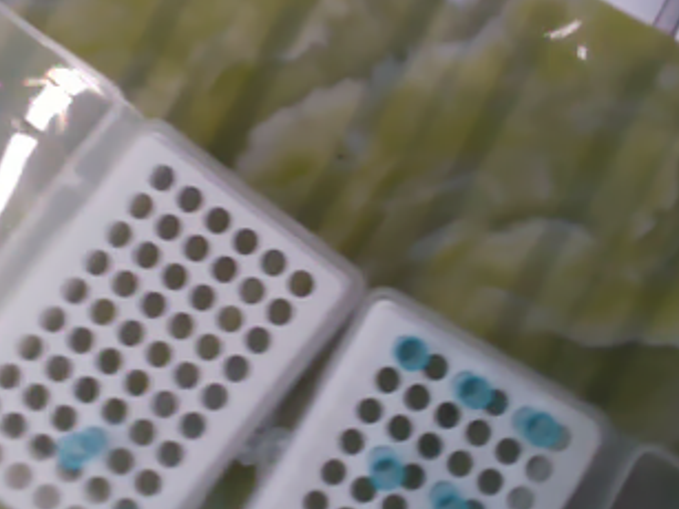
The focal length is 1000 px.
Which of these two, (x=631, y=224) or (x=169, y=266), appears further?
(x=631, y=224)

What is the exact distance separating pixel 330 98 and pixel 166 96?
58mm

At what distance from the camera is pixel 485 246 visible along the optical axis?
0.35 metres

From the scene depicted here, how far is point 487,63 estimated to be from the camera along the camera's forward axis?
357 millimetres

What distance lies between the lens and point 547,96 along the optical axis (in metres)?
0.36

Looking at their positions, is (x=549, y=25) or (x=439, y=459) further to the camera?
(x=549, y=25)

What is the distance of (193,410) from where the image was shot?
29.6 centimetres

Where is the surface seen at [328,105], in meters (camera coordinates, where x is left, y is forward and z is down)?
(0.004, 0.356, -0.053)

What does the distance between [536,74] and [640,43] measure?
38mm

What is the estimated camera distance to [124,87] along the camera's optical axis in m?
0.35

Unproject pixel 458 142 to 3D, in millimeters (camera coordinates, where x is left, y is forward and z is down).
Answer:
(-42, 356, -40)

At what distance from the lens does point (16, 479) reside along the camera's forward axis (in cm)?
29.4

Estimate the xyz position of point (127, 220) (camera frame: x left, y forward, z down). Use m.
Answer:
(0.064, 0.299, -0.010)

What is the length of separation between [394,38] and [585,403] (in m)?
0.15

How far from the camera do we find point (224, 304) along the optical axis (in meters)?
0.30

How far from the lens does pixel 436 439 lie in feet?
0.98

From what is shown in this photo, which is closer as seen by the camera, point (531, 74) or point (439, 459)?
point (439, 459)

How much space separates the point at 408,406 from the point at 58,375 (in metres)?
0.10

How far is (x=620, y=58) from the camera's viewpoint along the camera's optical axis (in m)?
0.36

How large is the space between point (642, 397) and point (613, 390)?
0.034 ft

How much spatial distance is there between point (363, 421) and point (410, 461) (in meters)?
0.02
